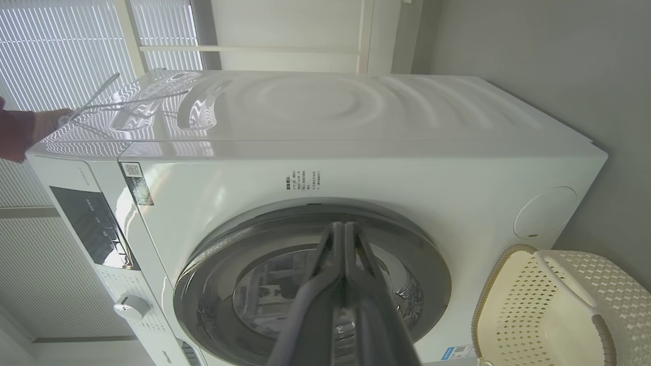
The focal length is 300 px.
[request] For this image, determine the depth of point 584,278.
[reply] 0.385 m
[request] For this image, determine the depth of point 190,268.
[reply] 0.436 m
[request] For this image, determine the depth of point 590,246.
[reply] 0.478 m
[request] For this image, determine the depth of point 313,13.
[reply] 1.219 m
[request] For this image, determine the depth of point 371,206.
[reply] 0.436 m
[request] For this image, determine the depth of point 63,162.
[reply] 0.385 m
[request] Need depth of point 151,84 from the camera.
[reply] 0.641 m
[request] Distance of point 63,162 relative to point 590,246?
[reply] 0.803 m
